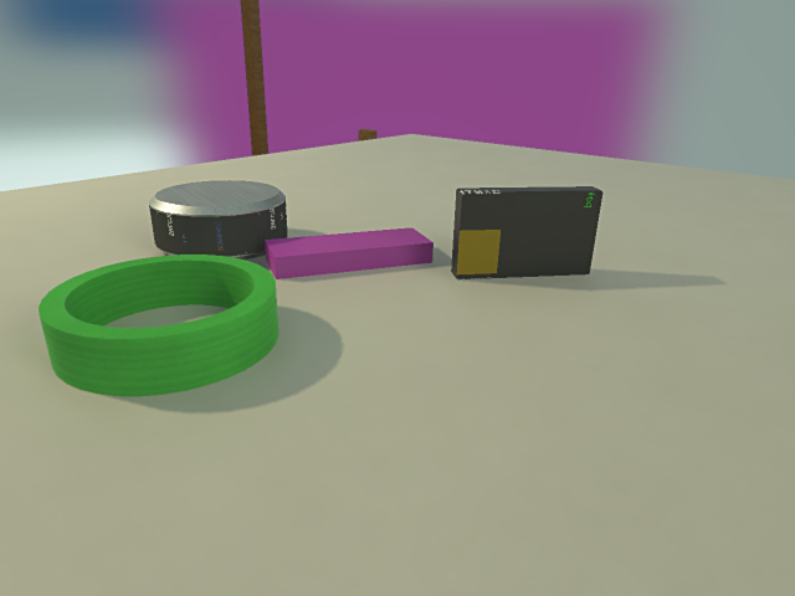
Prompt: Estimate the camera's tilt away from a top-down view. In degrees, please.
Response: About 67°.

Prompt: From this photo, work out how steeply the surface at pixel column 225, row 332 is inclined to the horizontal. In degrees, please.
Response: About 90°.

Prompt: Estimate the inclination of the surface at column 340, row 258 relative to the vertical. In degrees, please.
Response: About 0°.

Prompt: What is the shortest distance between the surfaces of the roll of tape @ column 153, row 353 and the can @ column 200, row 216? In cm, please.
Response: About 5.1 centimeters.

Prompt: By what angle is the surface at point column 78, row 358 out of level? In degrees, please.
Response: About 90°.

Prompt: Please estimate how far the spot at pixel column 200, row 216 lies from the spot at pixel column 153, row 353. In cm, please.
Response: About 14.6 centimeters.

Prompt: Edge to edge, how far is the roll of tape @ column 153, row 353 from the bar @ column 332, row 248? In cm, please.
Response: About 3.5 centimeters.

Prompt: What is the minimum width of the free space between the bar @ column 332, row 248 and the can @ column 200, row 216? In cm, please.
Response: About 0.5 centimeters.

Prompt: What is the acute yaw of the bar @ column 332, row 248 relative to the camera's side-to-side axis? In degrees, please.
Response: About 21°.

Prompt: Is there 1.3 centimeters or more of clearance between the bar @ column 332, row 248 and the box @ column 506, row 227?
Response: Yes.

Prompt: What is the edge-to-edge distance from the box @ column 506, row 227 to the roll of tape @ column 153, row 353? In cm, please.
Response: About 11.0 centimeters.

